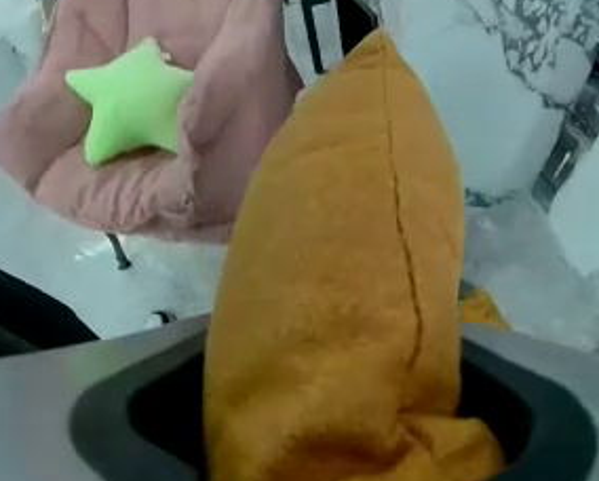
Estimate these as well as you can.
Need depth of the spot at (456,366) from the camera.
0.080 m
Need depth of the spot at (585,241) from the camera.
0.639 m
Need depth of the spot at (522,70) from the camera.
0.418 m
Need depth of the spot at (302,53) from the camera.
1.382 m
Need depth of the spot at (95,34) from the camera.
0.636 m
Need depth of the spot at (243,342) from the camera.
0.082 m
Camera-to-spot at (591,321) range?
0.634 m
